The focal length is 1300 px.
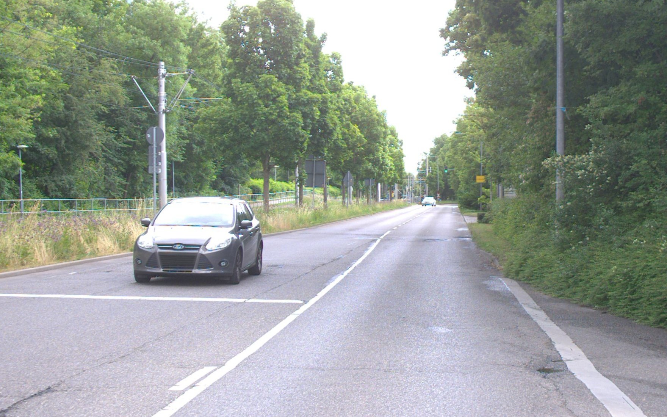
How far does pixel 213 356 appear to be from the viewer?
12559 mm

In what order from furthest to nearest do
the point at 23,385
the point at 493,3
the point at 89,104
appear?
the point at 89,104, the point at 493,3, the point at 23,385

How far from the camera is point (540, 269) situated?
2336 centimetres

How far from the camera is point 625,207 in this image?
65.5 ft

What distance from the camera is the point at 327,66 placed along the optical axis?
70.6 meters

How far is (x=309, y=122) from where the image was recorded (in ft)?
188

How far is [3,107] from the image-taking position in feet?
195

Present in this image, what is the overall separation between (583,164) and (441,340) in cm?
698

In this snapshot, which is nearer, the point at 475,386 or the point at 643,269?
the point at 475,386

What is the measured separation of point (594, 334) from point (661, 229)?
3068mm

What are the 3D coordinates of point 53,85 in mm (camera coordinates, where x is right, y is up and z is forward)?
(-13476, 5863, 62457)

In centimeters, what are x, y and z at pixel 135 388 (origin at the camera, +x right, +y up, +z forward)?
(-158, -143, 1037)

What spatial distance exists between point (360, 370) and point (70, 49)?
58.4 meters

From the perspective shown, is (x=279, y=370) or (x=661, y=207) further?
(x=661, y=207)

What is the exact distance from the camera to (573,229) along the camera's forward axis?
21.0m

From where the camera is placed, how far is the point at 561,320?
16909mm

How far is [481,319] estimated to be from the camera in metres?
16.8

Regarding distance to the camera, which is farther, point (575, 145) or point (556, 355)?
point (575, 145)

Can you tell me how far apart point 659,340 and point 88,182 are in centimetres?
6273

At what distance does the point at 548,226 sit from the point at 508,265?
4.01 metres

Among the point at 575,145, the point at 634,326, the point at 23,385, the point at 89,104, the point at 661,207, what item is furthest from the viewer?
the point at 89,104

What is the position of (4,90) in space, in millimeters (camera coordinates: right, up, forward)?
(-14874, 5295, 58704)

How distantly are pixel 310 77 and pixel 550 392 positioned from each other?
48.6m
